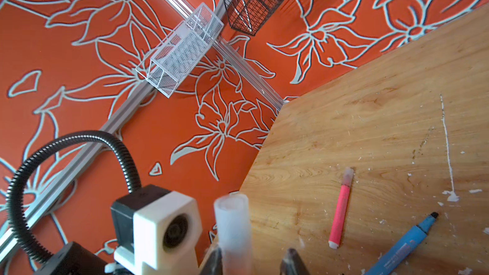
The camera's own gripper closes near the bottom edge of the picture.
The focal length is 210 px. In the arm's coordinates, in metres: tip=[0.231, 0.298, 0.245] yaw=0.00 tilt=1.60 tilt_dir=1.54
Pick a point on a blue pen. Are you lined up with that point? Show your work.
Blue pen: at (395, 255)
Where the gripper would land if it went straight down: (251, 259)
Gap right in the image ≈ 0.012 m
Gap up in the image ≈ 0.104 m
Image right, in the arm's axes = (cos(yaw), sin(yaw)) = (cos(0.00), sin(0.00)) = (1.000, 0.000)
Image up, in the arm's axes = (-sin(yaw), cos(yaw)) = (0.000, 1.000)
Move = gap right × image right + gap up × image up = 0.012 × (1.000, 0.000) + 0.104 × (0.000, 1.000) = (0.012, 0.104) m
New position = tip + move = (0.231, 0.298) + (0.012, 0.104) = (0.243, 0.402) m
Distance to move = √(0.012² + 0.104²) = 0.105 m
Lined up (within 0.02 m)? 0.105 ≥ 0.02, so no
